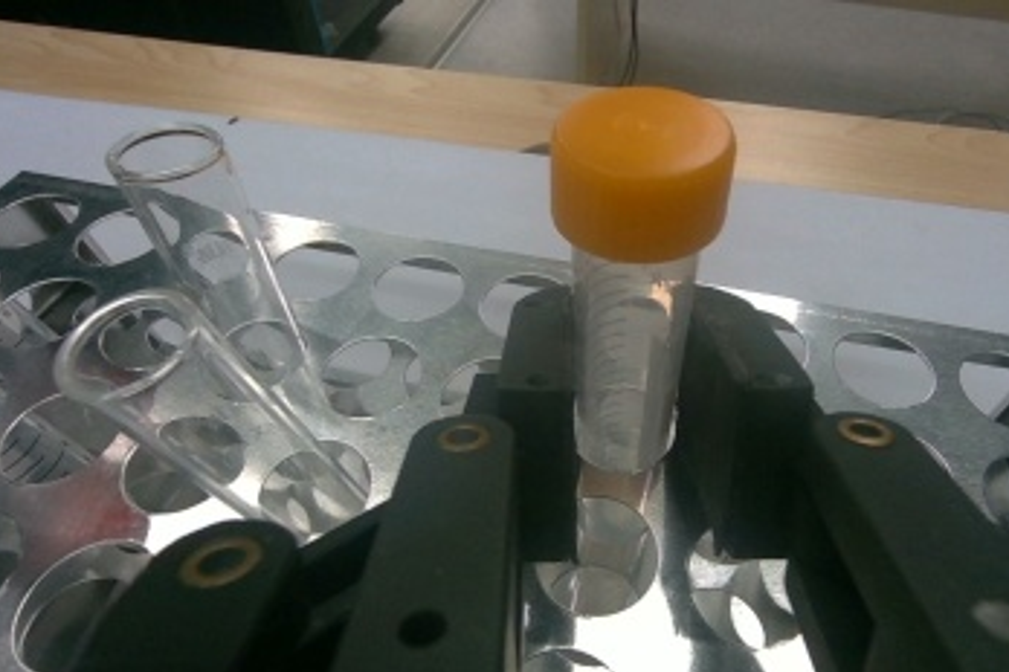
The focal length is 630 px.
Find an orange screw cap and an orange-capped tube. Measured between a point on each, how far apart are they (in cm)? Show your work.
Orange screw cap: pixel (648, 221), depth ≈ 6.6 cm
Orange-capped tube: pixel (648, 166), depth ≈ 6.3 cm
Offset in the image plane ≈ 0.5 cm
Depth offset = 6.6 - 6.3 = 0.3 cm
Total distance = √(offset in the image plane² + depth offset²) = √(0.5² + 0.3²) = 0.6 cm
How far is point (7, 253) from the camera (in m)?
0.13
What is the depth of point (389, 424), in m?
0.11
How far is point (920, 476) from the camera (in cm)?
6.5
